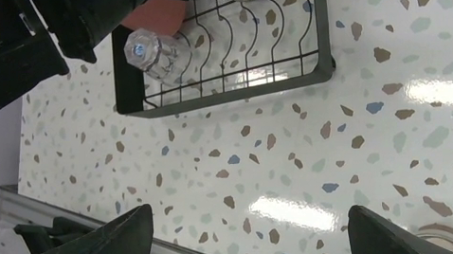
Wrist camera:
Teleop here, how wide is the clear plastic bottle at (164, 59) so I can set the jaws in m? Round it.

0.05 m, roughly.

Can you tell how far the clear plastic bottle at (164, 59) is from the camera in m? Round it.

Approximately 0.46 m.

